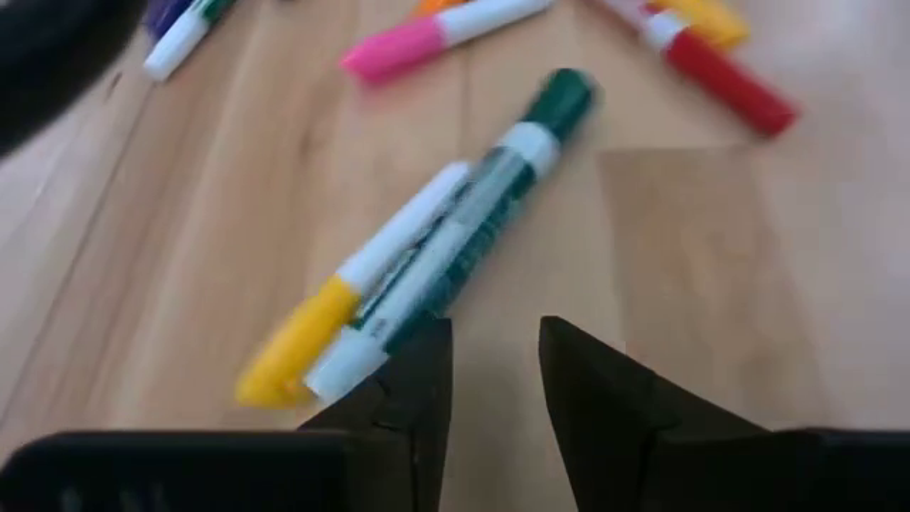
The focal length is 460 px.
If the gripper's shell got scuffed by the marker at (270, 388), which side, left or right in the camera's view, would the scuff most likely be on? left
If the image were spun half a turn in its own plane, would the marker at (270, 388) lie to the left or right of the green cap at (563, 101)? right
